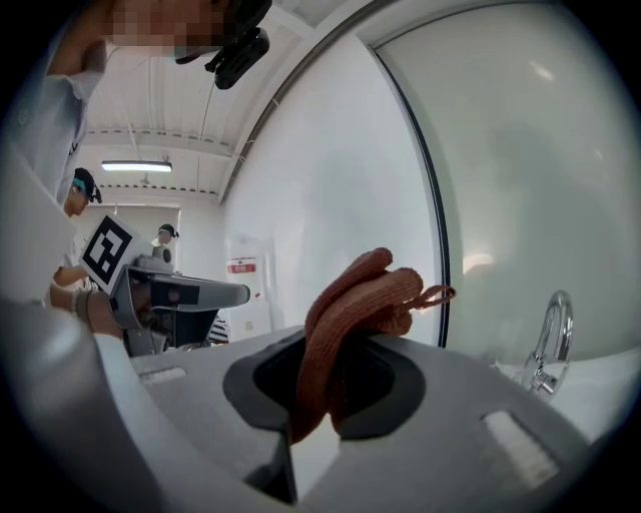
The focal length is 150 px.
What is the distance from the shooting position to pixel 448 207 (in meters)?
0.427

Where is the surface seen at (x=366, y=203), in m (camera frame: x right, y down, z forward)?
(0.158, -0.175, 0.515)

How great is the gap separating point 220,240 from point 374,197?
406.0 centimetres

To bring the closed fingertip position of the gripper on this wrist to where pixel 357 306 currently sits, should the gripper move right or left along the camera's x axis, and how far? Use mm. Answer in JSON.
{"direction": "right", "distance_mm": 27}

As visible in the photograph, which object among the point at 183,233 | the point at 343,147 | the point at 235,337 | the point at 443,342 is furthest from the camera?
the point at 183,233

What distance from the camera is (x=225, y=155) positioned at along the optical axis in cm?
192.3

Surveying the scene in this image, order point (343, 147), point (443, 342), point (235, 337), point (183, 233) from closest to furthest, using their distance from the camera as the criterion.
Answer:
point (443, 342) < point (343, 147) < point (235, 337) < point (183, 233)

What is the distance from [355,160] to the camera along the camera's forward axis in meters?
0.550

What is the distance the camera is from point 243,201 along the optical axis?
187.5cm

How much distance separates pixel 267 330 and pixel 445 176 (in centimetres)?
133.7

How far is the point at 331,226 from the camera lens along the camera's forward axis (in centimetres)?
64.2

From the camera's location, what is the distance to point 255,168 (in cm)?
156.7

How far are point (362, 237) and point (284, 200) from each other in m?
0.664

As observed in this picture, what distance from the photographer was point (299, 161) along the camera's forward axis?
0.855 m

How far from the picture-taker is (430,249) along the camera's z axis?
35.8 centimetres

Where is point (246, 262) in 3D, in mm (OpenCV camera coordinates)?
(-534, 67, 1008)

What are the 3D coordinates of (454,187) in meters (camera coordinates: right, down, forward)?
(0.467, -0.229, 0.408)

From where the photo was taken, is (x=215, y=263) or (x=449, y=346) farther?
(x=215, y=263)

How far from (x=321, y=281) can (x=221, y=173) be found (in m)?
3.420

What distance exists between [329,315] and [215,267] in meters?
4.168

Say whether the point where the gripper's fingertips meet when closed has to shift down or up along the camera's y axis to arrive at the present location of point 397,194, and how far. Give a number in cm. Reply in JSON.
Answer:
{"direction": "up", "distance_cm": 23.4}

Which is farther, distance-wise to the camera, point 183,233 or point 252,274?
point 183,233

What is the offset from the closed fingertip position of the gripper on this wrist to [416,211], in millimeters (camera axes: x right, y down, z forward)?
(278, -171, 280)

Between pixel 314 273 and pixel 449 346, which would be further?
pixel 314 273

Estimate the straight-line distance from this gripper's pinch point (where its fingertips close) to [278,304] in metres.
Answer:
0.992

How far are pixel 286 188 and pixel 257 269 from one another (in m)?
0.613

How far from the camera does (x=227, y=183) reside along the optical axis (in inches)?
108.39
